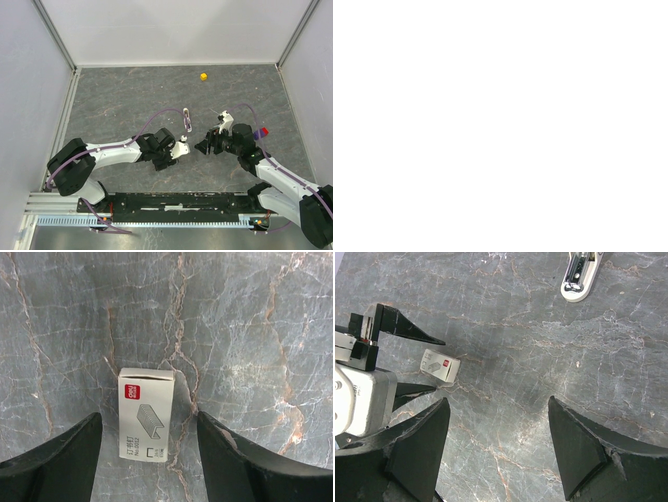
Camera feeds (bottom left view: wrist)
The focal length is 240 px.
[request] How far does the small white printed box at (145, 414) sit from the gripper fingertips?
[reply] It measures 1.5 centimeters.
